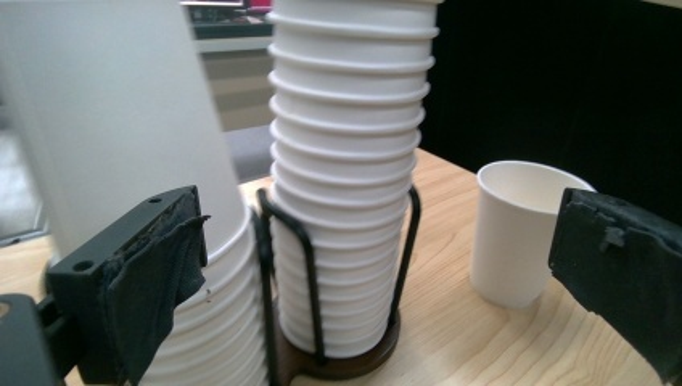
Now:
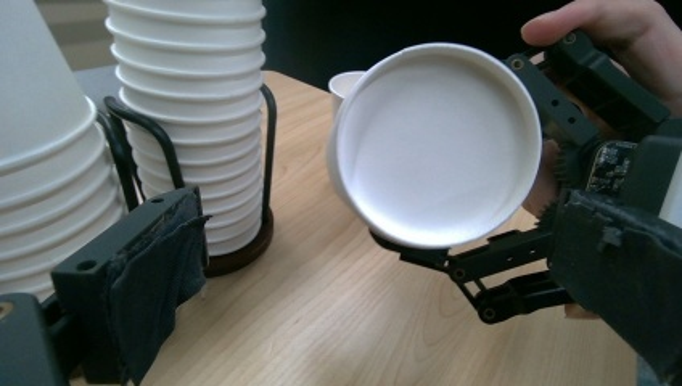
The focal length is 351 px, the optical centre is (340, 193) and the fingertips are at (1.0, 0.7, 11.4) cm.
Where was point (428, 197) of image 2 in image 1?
out of view
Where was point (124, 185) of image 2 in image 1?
[263, 283]
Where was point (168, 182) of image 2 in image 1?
[303, 280]
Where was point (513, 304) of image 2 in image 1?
out of view
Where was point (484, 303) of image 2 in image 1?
out of view
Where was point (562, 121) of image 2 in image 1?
out of view
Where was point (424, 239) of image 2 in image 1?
out of view
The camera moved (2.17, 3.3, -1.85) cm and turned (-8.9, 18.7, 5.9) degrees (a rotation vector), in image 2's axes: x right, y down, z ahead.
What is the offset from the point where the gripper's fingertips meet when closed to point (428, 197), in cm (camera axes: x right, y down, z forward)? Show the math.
In image 1: out of view, so can't triangulate
Estimated depth ~ 12.3 cm
Right of the camera = (x - centre x) * depth / focal length = (428 - 340) * 12.3 / 351 = 3.1 cm
Down from the camera = (y - centre y) * depth / focal length = (197 - 193) * 12.3 / 351 = 0.1 cm
Offset = (right, down, depth) - fingertips = (3.1, 0.1, 12.3) - (1.0, 0.7, 11.4) = (2.1, -0.6, 0.9) cm
Between the fingers? maybe
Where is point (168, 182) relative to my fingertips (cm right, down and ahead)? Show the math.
In image 1: (303, 280)
Lens distortion: small
With the camera's turn undone = (303, 280) rotated by (8.9, -18.7, -5.9) degrees = (189, 238)
Shift in y = 238 - 182 = 56 px
Pixels from centre = 238 - 193 = 45 px
Depth = (focal length * move down - pixels from centre * move ahead) / shift = (351 * 3.3 - 45 * (-1.85)) / 56 = (1158.3 - (-83.25)) / 56 = 1241.55 / 56 = 22.2 cm
Right of the camera ~ -11.0 cm
Down from the camera ~ -0.7 cm
Offset = (right, down, depth) - fingertips = (-11.0, -0.7, 22.2) - (1.0, 0.7, 11.4) = (-12.0, -1.4, 10.8) cm
Between the fingers? no
